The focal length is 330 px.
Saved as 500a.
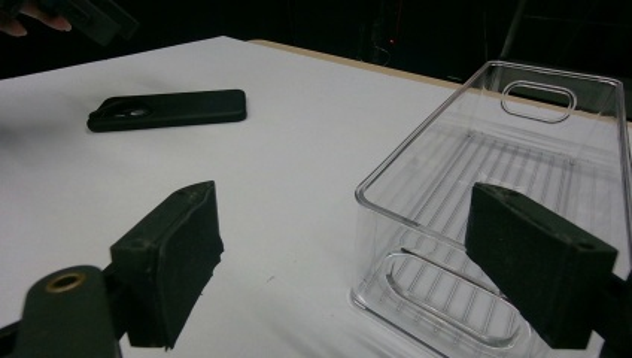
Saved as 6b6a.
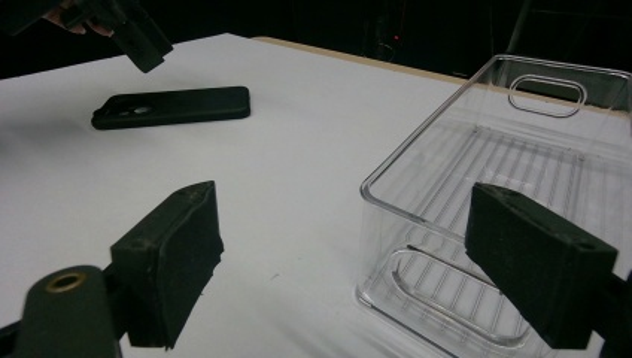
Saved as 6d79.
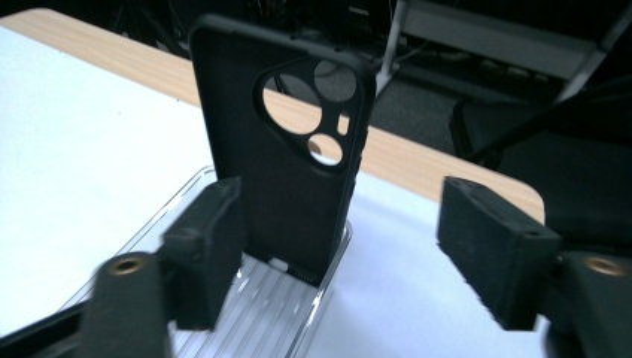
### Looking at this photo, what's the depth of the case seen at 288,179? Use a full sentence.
From the viewpoint of this photo, the case seen at 288,179 is 0.166m away.

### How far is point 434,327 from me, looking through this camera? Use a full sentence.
Point 434,327 sits 0.216m from the camera.

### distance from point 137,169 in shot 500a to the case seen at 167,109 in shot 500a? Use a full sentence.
The segment joining point 137,169 in shot 500a and the case seen at 167,109 in shot 500a has a length of 0.104m.

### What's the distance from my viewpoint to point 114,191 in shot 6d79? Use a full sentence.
The depth of point 114,191 in shot 6d79 is 0.275m.

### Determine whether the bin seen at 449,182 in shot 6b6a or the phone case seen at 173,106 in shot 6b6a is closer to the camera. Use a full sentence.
Of the bin seen at 449,182 in shot 6b6a and the phone case seen at 173,106 in shot 6b6a, the one in front from the camera's view is the bin.

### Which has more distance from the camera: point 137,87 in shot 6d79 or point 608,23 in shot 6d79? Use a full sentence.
Between point 137,87 in shot 6d79 and point 608,23 in shot 6d79, the one that lies farther from the camera is point 608,23 in shot 6d79.

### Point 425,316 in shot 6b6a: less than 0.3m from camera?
yes

